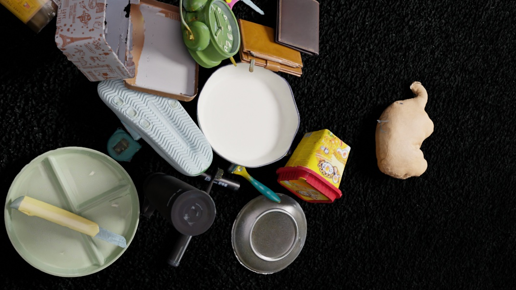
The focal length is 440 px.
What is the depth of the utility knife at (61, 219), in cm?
76.3
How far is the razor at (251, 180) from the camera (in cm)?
90.7
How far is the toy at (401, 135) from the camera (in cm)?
98.8
